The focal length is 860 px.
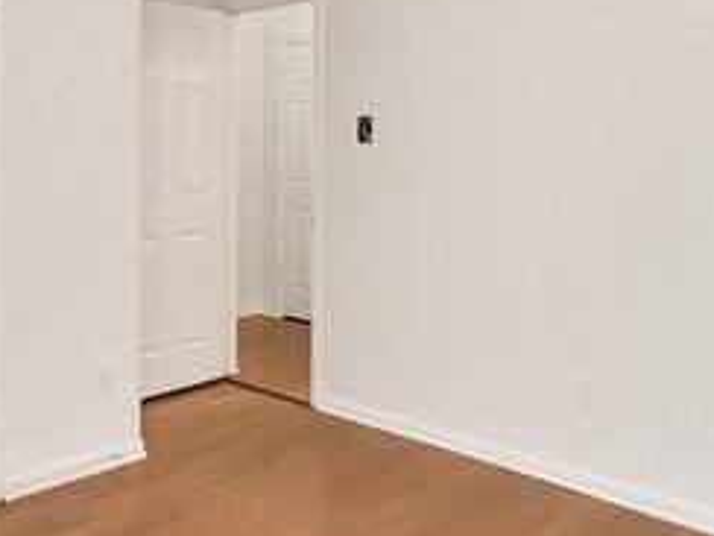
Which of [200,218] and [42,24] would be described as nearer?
[42,24]

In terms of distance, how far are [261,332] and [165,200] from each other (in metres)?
1.78

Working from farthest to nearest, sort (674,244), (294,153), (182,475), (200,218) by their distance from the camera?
(294,153), (200,218), (182,475), (674,244)

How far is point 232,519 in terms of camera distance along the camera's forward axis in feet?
10.4

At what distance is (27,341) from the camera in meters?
3.38

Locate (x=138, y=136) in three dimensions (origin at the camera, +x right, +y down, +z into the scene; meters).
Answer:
(-1.00, -0.62, 3.97)

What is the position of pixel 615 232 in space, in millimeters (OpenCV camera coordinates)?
(966, -139, 3138)

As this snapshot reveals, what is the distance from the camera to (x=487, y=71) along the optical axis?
3.46m

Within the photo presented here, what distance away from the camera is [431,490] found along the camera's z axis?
3.40 metres

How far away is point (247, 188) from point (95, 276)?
2.84m

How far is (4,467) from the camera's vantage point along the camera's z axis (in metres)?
3.36

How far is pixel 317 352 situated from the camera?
4.35m

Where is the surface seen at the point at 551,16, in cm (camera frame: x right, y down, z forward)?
(76, -99, 322)

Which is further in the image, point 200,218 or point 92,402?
point 200,218

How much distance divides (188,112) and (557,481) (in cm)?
255

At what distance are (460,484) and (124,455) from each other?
4.54 ft

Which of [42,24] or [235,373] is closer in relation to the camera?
[42,24]

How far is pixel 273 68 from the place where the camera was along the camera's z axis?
6.16m

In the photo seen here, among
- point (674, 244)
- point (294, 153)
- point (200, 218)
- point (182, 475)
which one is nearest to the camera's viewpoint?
point (674, 244)

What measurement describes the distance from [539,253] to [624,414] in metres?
0.68

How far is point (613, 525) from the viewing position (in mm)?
3080

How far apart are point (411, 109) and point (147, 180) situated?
1420mm

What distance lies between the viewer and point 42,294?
3.40 metres
